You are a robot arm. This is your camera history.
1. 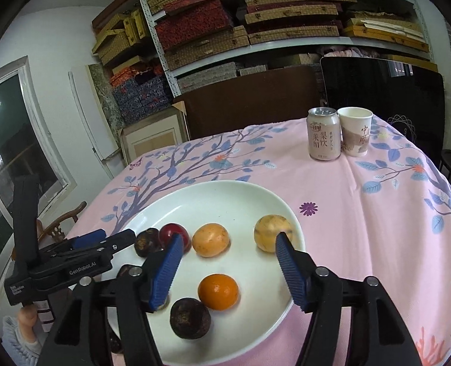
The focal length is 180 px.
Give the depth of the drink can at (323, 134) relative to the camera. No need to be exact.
About 0.28 meters

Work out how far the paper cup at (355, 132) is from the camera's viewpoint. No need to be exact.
About 0.26 meters

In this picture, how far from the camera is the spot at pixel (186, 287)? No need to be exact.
About 0.18 meters

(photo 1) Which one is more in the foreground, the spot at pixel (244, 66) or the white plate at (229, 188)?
The white plate at (229, 188)

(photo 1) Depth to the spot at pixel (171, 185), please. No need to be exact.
About 0.39 meters

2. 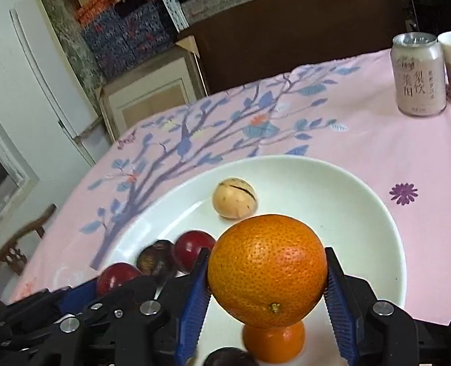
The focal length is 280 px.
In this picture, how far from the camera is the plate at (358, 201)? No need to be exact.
About 0.19 meters

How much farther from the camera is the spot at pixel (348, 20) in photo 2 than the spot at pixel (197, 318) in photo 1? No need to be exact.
0.69 meters

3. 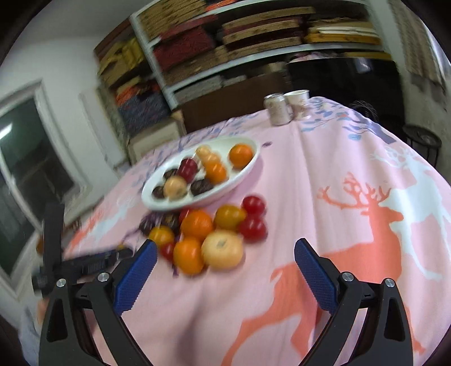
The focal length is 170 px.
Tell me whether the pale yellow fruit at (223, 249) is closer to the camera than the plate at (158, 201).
Yes

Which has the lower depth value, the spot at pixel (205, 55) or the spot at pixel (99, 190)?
The spot at pixel (205, 55)

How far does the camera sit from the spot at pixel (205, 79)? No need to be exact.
About 1.11 meters

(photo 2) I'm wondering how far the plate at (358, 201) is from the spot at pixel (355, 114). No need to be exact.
About 0.18 meters

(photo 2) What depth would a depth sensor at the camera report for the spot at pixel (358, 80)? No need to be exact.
About 0.38 meters

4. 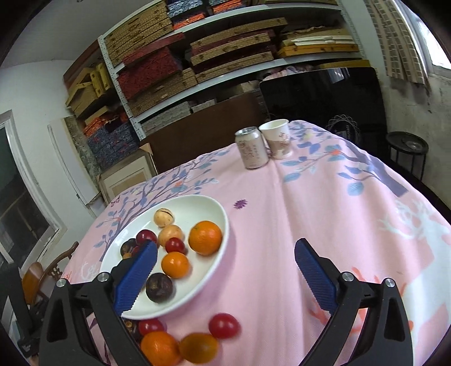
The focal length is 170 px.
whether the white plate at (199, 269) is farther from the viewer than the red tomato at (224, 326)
Yes

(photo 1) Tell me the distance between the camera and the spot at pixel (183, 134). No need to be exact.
About 1.14 meters

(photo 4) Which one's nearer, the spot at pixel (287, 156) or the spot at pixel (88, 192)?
The spot at pixel (287, 156)

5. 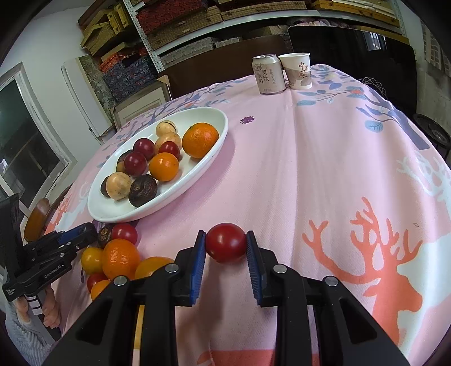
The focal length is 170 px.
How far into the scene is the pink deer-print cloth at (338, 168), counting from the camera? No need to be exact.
About 0.14 meters

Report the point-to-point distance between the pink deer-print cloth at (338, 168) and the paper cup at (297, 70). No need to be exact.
About 0.27 meters

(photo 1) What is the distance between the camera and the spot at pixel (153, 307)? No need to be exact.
About 0.06 meters

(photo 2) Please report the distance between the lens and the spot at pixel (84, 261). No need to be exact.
About 0.35 meters

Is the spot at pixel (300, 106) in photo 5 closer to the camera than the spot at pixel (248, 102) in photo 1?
Yes

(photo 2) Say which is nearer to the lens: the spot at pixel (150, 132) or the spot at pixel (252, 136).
The spot at pixel (252, 136)

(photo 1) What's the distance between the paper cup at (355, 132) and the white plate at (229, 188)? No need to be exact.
About 0.25 meters

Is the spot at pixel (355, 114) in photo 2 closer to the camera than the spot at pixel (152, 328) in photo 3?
No

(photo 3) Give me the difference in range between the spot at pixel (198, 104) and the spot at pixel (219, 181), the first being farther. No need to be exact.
About 0.89 meters

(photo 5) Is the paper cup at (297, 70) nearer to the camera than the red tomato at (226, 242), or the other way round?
The red tomato

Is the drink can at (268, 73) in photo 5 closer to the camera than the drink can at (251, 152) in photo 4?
Yes

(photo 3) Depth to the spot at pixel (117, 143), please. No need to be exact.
About 1.39 meters

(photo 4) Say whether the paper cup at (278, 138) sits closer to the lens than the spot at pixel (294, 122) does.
Yes

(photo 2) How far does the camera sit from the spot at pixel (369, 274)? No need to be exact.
About 0.15 meters

